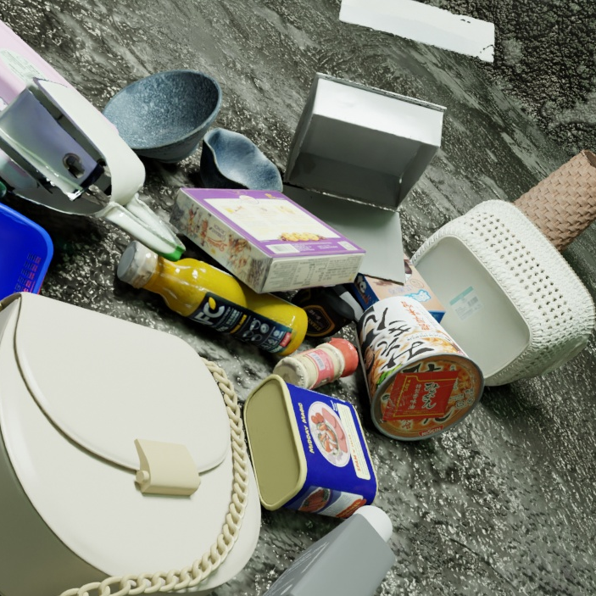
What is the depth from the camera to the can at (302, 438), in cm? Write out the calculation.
Edge pixels: (274, 374), (274, 510)
Real size across the view ≈ 11.9 cm
Size in pixels = 510 - 374 = 136 px
Focal length ≈ 780 px
Distance from the camera = focal length * real size / size in pixels = 780 * 11.9 / 136 = 68.2 cm
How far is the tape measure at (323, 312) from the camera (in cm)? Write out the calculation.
Edge pixels: (308, 288), (329, 336)
Real size across the view ≈ 5.6 cm
Size in pixels = sqrt((329 - 308)^2 + (336 - 288)^2) = 52 px
Distance from the camera = focal length * real size / size in pixels = 780 * 5.6 / 52 = 84.0 cm
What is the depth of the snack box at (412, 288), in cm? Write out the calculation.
Edge pixels: (346, 287), (444, 314)
Real size across the view ≈ 12.5 cm
Size in pixels = sqrt((444 - 346)^2 + (314 - 287)^2) = 102 px
Distance from the camera = focal length * real size / size in pixels = 780 * 12.5 / 102 = 95.6 cm
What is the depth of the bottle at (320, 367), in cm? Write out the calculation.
Edge pixels: (273, 373), (351, 343)
Real size across the view ≈ 8.4 cm
Size in pixels = sqrt((351 - 273)^2 + (373 - 343)^2) = 84 px
Distance from the camera = focal length * real size / size in pixels = 780 * 8.4 / 84 = 78.0 cm
